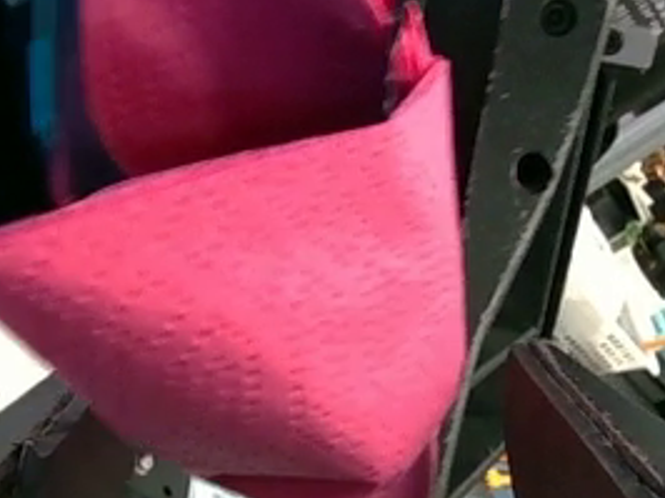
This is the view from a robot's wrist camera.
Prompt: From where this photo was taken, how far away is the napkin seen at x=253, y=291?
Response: Roughly 86 mm from the viewpoint.

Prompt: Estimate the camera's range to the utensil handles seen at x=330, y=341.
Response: This photo doesn't show any utensil handles.

